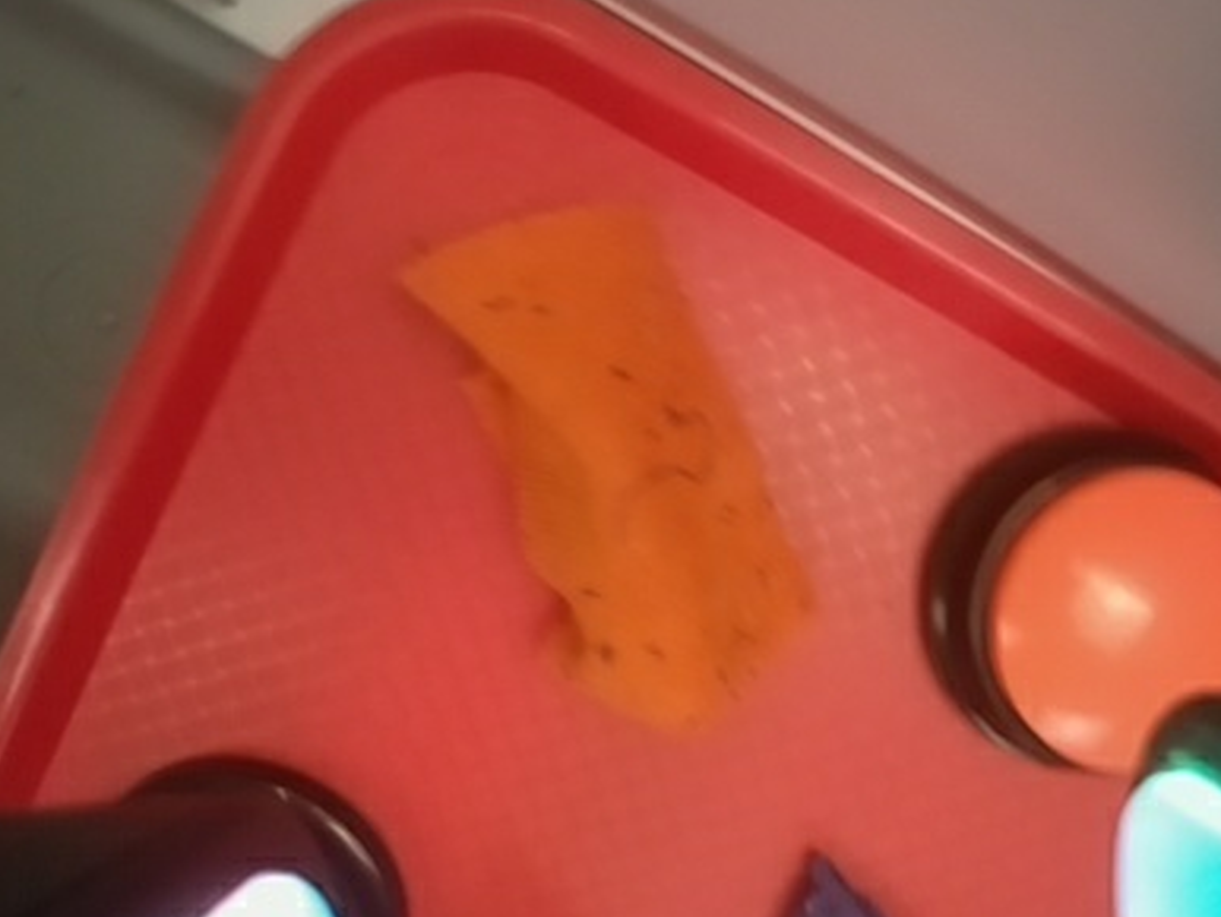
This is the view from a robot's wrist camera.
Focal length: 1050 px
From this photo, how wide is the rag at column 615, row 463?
5.3 centimeters
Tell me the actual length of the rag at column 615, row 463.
10.7 centimeters
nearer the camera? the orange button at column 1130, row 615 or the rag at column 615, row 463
the rag
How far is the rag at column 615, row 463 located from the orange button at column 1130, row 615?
12.7 centimeters
